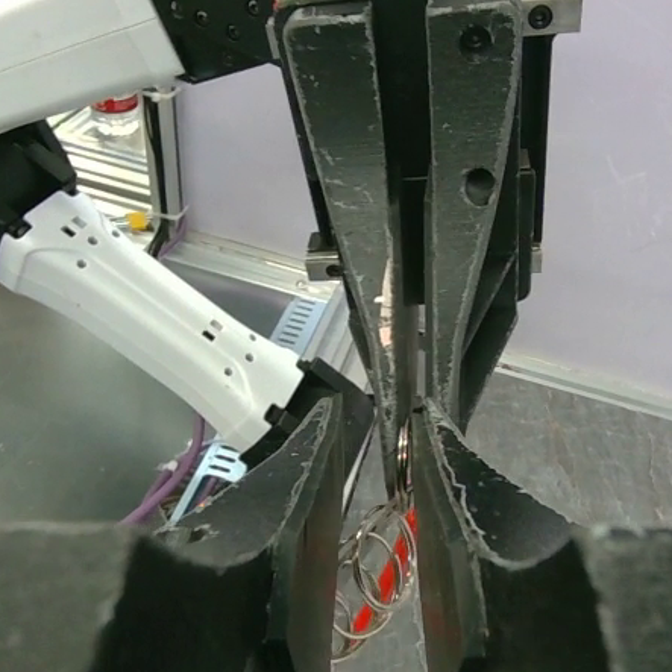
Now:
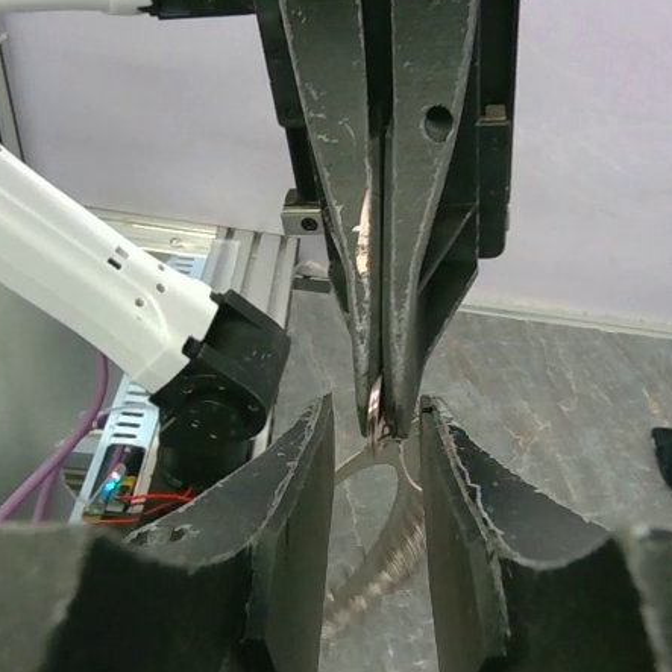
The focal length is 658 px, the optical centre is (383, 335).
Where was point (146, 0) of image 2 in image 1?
moved
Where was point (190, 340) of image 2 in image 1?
[272, 407]
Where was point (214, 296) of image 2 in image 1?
[301, 364]
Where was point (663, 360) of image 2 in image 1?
out of view
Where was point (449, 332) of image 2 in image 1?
[549, 411]
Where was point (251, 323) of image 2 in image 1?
[333, 390]
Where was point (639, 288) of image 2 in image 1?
out of view
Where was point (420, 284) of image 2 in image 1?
moved
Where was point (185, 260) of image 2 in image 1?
[305, 308]
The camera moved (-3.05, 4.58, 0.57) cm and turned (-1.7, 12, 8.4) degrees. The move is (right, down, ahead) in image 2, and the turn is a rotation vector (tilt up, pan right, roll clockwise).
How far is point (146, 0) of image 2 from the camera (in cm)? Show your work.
Same point in image 1: it moved, so can't triangulate
Depth: about 24.5 cm
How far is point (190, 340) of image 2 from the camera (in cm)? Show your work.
Same point in image 1: (272, 407)
Lens distortion: small
With the camera's turn undone = (272, 407) rotated by (1.7, -12, -8.4) degrees = (135, 418)
Parallax in y = 418 - 340 = 78 px
Pixels from centre = 418 - 335 = 83 px
Depth = (focal length * move down - pixels from centre * move ahead) / parallax = (658 * 4.58 - 83 * 0.57) / 78 = (3013.64 - 47.31) / 78 = 2966.33 / 78 = 38.0 cm
